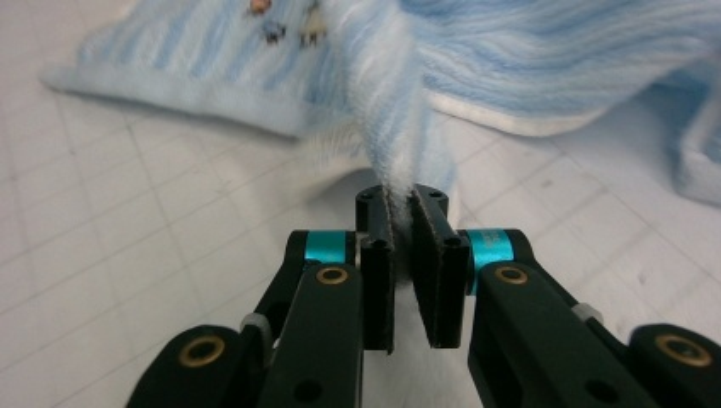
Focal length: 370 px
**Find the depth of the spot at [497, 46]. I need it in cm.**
16.1

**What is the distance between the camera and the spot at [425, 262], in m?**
0.085

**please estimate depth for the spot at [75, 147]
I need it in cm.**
15.8

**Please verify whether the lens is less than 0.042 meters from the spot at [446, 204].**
No.

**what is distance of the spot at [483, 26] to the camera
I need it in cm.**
16.7

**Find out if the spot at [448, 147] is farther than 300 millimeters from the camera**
No.

